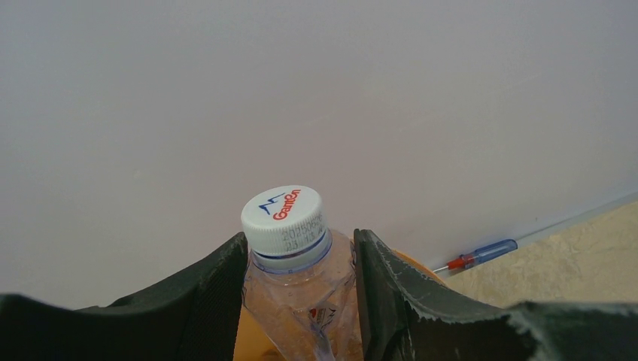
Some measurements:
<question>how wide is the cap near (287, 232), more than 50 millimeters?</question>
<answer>no</answer>
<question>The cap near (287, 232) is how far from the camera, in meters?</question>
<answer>0.122 meters</answer>
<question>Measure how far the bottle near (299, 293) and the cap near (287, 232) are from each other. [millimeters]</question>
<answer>28 millimeters</answer>
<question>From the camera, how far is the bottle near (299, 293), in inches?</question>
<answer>5.1 inches</answer>
